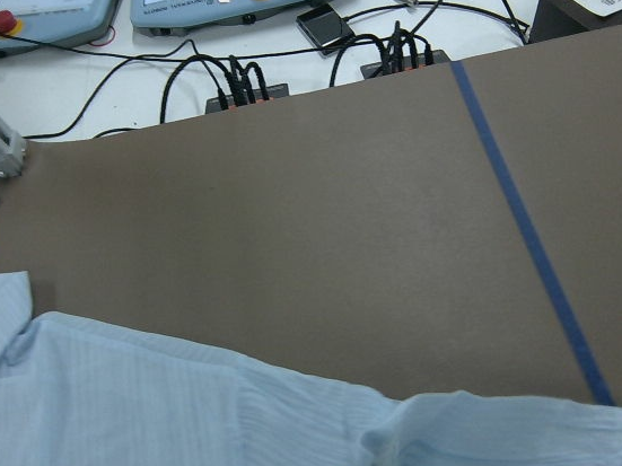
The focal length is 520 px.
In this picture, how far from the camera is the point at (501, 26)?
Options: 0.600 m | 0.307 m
0.600 m
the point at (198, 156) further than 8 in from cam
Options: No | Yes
Yes
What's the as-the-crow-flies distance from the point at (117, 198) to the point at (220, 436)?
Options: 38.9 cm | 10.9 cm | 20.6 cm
20.6 cm
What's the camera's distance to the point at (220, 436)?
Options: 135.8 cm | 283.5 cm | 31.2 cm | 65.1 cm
31.2 cm
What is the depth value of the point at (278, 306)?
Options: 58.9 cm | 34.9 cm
34.9 cm
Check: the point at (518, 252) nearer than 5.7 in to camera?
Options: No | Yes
No
